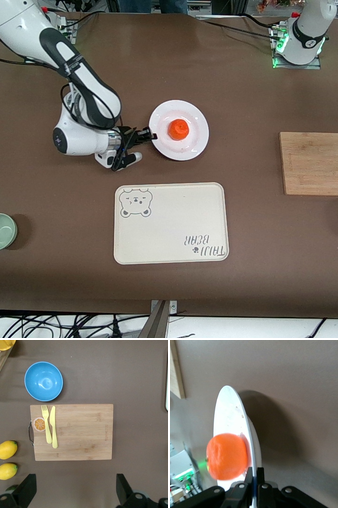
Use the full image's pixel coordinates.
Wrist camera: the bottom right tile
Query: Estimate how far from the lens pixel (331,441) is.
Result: about 5.6 inches
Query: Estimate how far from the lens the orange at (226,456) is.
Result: about 7.5 inches
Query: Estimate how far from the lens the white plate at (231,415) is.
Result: about 9.5 inches
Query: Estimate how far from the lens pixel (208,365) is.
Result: about 12.4 inches
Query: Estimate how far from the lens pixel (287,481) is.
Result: about 8.3 inches
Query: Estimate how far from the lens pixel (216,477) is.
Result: about 7.8 inches
